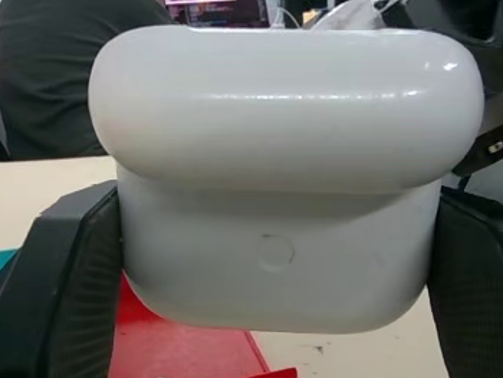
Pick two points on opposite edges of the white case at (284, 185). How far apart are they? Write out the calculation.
Physical span: about 4.8 cm
Edge pixels: (282, 331), (287, 30)
Span in the image = sqrt((287 - 282)^2 + (331 - 30)^2) = 301 px
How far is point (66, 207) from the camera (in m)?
0.09
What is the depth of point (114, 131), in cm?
8.0
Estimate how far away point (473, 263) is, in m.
0.08
